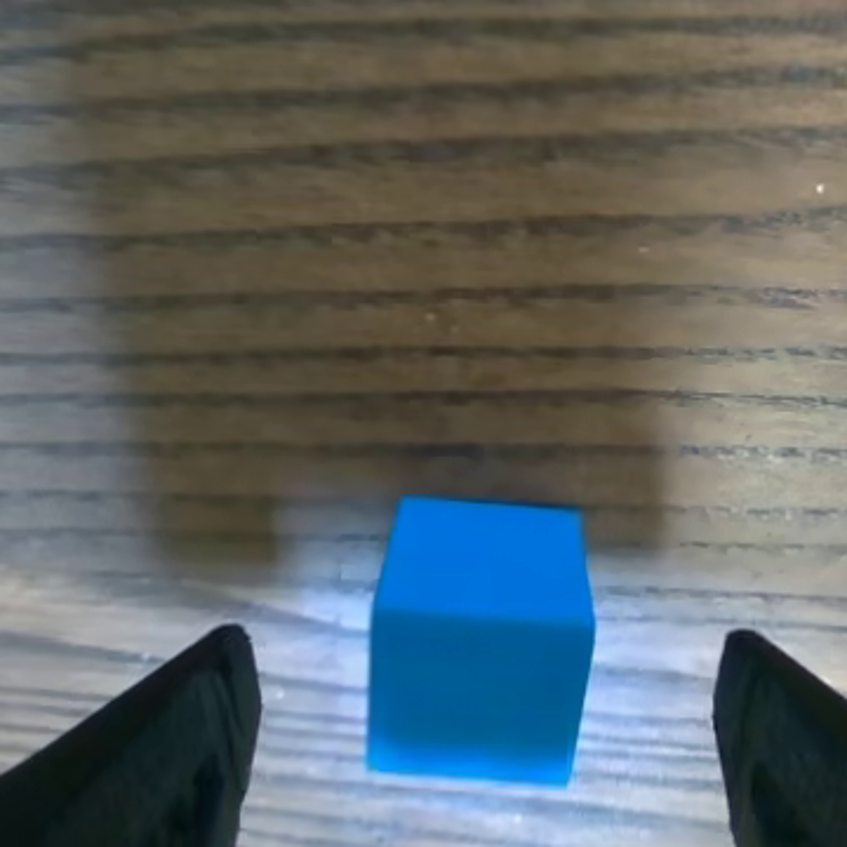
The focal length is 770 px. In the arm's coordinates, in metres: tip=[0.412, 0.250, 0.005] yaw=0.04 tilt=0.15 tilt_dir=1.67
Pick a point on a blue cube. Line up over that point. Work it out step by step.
Blue cube: pixel (481, 636)
Going straight down, the gripper lands at: (490, 668)
Gap right in the image: about -0.001 m
Gap up in the image: about 0.009 m
Image right, in the arm's axes = (cos(yaw), sin(yaw)) = (cos(0.04), sin(0.04)) = (0.999, 0.040)
Image up, in the arm's axes = (-sin(yaw), cos(yaw)) = (-0.040, 0.999)
Move = gap right * image right + gap up * image up = -0.001 * (0.999, 0.040) + 0.009 * (-0.040, 0.999) = (-0.001, 0.009) m
Target = tip + move = (0.412, 0.250) + (-0.001, 0.009) = (0.411, 0.259) m
Distance to move = sqrt((-0.001)^2 + 0.009^2) = 0.009 m
Lined up before the move (within 0.02 m)? 0.009 < 0.02, so yes
